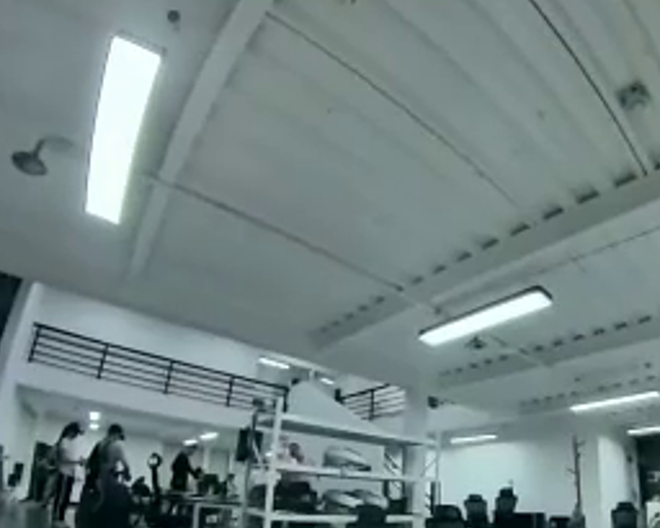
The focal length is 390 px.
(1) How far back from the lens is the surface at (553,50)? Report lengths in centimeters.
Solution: ~141.9 centimeters.
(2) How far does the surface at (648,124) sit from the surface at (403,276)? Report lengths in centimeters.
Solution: ~192.6 centimeters.
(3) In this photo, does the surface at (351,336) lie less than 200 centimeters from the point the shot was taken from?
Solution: No.
